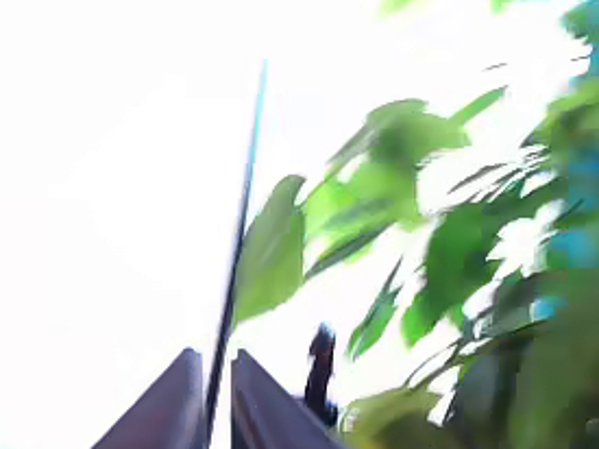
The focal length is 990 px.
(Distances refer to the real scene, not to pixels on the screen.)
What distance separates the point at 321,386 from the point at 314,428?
19.26 inches

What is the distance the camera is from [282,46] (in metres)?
0.469

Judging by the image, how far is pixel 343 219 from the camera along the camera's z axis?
1.689 feet

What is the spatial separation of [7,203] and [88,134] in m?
0.055

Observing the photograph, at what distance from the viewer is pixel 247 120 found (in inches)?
18.07

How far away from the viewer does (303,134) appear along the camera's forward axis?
1.641 feet

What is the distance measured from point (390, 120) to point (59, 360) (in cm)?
20.2

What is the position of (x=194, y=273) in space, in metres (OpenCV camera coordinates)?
(-0.050, 0.024, 0.474)

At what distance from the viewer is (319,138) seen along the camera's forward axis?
0.510 metres

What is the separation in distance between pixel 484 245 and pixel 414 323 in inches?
2.63

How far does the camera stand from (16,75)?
1.541ft

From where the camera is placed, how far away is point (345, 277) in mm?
586

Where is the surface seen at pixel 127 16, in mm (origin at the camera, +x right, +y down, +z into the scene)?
(-81, -99, 459)

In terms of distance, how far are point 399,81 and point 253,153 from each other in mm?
128

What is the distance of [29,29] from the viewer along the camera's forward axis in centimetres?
46.6

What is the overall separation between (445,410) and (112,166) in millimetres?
192

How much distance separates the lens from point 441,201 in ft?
1.815

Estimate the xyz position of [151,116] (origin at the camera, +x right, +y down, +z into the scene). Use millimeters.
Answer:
(-70, -51, 464)
